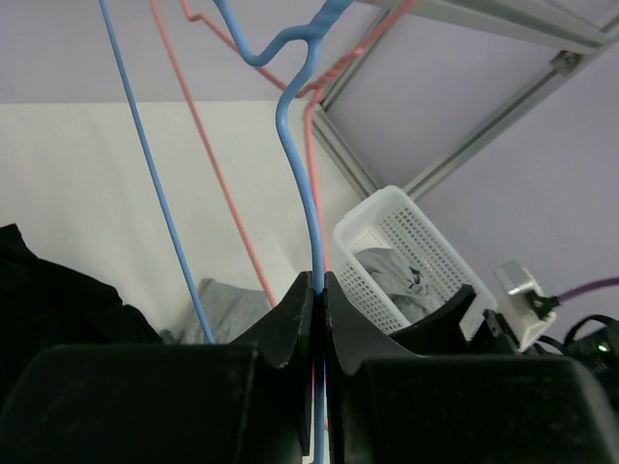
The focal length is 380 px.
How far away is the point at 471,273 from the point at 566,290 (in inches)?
6.92

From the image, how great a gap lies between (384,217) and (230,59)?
451 millimetres

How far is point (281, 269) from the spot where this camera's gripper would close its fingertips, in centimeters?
52.8

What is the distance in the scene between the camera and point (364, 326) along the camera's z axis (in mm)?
90

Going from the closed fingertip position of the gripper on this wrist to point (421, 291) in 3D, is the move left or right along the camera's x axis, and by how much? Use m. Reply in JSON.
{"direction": "right", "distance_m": 0.195}

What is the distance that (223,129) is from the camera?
77.4cm

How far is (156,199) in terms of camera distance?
2.003ft

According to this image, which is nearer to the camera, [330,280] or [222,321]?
[330,280]

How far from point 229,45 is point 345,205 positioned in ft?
1.31

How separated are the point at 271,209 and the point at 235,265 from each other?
0.502 ft

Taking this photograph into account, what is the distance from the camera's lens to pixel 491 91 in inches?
29.08

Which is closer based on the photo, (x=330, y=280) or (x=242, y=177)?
(x=330, y=280)

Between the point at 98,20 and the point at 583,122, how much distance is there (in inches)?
30.94

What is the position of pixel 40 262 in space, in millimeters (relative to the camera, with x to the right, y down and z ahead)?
(-299, 33, 408)

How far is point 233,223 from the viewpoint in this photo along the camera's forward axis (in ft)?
2.19

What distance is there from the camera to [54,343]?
349 millimetres

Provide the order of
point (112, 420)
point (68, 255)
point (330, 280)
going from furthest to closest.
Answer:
point (68, 255) → point (330, 280) → point (112, 420)

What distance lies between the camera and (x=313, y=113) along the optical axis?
92.1cm

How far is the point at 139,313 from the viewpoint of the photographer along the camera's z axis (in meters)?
0.49

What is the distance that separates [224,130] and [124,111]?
0.19m

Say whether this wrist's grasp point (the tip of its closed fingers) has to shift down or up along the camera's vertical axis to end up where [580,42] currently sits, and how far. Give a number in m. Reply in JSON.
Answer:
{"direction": "up", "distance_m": 0.248}

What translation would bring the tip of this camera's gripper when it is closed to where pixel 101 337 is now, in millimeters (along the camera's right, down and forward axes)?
(-231, 94, 254)

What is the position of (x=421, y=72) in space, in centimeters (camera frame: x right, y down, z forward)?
(23.6, -35.3, 83.1)

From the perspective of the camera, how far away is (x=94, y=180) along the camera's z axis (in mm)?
570

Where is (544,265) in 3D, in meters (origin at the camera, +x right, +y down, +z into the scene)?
(0.458, 0.065, 0.748)

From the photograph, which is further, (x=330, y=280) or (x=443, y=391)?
(x=330, y=280)

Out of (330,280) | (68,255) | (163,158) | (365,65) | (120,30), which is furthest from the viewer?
(365,65)
